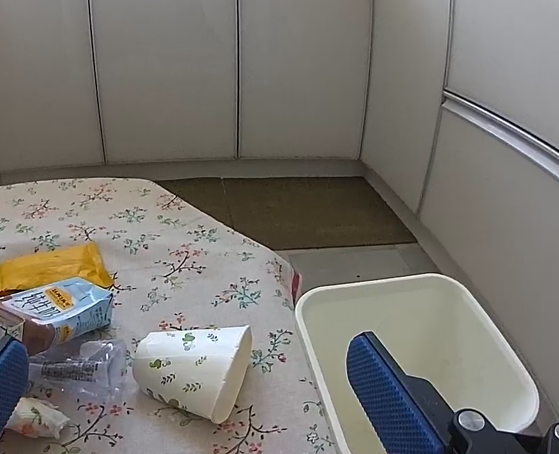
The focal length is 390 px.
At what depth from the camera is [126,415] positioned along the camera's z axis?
261 millimetres

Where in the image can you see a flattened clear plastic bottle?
(87, 366)

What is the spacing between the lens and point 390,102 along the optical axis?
1.017 meters

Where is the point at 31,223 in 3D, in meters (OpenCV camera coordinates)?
(-0.333, -0.006, 0.454)

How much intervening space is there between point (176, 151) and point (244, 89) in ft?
0.902

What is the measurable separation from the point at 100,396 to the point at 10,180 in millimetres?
1099

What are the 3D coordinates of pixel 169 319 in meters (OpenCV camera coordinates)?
(-0.103, 0.089, 0.356)

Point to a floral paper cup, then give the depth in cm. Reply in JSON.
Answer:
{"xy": [195, 369], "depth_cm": 26.9}

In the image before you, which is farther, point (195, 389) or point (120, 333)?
point (120, 333)

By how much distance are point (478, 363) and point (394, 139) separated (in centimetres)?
74.7

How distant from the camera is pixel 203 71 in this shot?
1.010 meters

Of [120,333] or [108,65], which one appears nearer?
[120,333]

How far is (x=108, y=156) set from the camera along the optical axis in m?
1.073

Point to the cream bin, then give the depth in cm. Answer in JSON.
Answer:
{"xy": [506, 364], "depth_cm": 34.5}

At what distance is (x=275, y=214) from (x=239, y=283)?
0.665 m

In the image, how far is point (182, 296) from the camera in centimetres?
38.4

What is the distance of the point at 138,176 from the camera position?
1147 millimetres

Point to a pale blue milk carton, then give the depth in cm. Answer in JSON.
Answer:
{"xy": [61, 306], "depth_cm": 29.2}

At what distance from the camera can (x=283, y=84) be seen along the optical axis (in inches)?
42.42

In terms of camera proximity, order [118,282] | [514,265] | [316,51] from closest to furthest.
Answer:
[118,282] → [514,265] → [316,51]

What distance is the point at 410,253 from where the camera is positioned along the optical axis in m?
0.966
